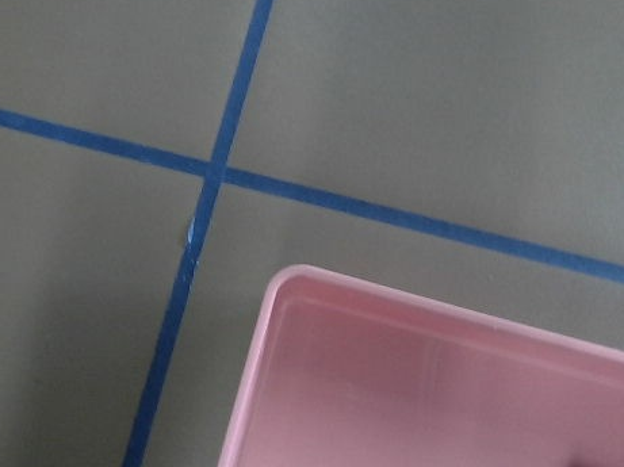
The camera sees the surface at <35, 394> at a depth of 34.0 cm.
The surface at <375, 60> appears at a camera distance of 37.6 cm.
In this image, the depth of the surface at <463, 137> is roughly 37.3 cm.
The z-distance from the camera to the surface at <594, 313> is 36.6 cm.
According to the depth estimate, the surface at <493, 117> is 37.6 cm from the camera.
